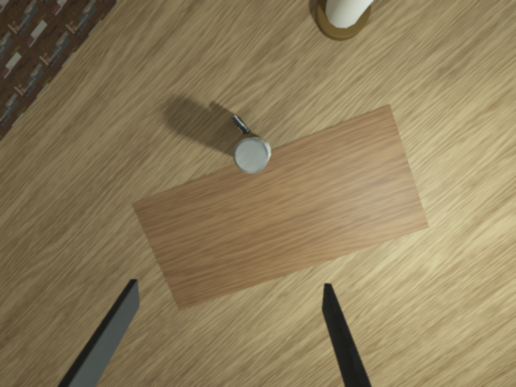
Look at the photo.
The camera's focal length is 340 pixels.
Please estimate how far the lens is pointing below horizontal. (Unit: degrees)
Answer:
approx. 79°
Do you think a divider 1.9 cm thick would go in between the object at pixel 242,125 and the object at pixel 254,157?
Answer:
no
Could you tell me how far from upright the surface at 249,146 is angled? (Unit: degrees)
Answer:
approx. 90°
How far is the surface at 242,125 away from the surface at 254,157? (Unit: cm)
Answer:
approx. 10.0 cm
